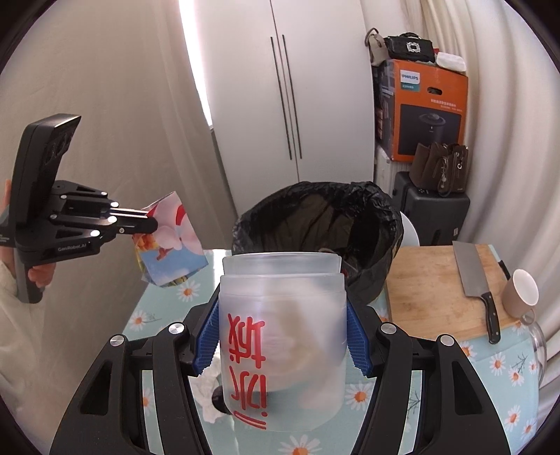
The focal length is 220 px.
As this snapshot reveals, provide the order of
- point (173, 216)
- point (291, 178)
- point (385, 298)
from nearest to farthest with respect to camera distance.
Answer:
1. point (173, 216)
2. point (385, 298)
3. point (291, 178)

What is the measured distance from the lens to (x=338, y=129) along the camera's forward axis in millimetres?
1137

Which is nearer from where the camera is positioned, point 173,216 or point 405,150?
point 173,216

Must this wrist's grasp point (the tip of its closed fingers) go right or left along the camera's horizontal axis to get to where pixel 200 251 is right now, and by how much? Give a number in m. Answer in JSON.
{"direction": "left", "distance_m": 0.085}

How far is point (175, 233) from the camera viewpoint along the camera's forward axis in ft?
0.665

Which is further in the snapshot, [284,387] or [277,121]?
[277,121]

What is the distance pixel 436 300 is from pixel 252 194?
4.447ft

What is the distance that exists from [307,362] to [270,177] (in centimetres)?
140.4

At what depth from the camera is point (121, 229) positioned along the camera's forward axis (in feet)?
0.523

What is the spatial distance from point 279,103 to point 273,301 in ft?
4.152

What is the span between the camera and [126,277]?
2.055 ft

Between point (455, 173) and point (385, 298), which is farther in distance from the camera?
point (455, 173)

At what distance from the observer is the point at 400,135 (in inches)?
33.31

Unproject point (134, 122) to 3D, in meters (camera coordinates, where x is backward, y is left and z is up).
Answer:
(-0.620, 0.563, 0.430)

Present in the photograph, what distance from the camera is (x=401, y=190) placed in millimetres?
953

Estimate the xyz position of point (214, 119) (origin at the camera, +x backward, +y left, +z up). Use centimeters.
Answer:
(-118.7, 41.0, 71.7)

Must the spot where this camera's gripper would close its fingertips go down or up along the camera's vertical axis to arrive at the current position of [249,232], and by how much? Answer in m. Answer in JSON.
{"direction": "up", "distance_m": 0.037}

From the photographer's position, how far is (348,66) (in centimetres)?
87.2

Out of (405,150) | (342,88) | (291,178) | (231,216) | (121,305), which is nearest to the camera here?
(121,305)

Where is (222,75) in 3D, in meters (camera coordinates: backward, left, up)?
(-0.989, 0.332, 0.930)

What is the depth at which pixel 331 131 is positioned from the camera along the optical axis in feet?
3.765

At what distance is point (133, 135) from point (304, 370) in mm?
904

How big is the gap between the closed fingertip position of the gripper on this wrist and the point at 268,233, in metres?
0.286

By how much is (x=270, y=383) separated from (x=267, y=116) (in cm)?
130.9

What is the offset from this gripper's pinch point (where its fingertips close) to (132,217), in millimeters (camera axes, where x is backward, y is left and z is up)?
(-41, 141, 51)

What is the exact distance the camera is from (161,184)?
82.4 cm

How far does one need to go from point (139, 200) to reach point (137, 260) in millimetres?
233
